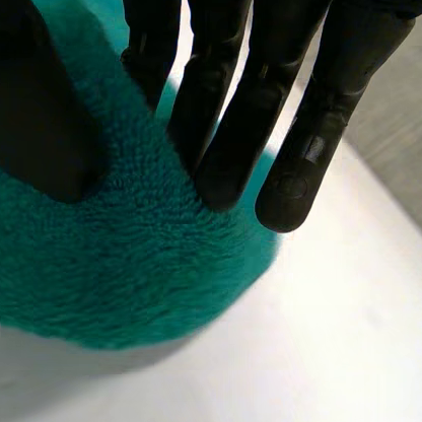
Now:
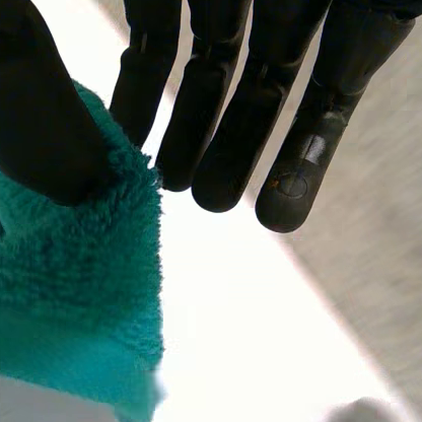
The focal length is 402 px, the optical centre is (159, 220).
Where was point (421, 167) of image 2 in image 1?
out of view
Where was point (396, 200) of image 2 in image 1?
out of view
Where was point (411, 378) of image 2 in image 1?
out of view
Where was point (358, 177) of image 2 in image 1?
out of view
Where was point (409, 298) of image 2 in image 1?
out of view
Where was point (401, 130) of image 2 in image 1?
out of view
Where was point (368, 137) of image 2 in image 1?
out of view
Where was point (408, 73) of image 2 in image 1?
out of view
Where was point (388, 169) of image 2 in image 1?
out of view
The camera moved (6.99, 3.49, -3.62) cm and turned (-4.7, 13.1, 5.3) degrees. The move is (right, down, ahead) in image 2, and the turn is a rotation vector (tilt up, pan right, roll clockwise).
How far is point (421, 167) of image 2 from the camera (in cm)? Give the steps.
Match in image 1: out of view, so can't triangulate
Depth ≈ 56.4 cm
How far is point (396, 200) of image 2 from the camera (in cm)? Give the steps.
Match in image 1: out of view, so can't triangulate
Depth ≈ 58.8 cm
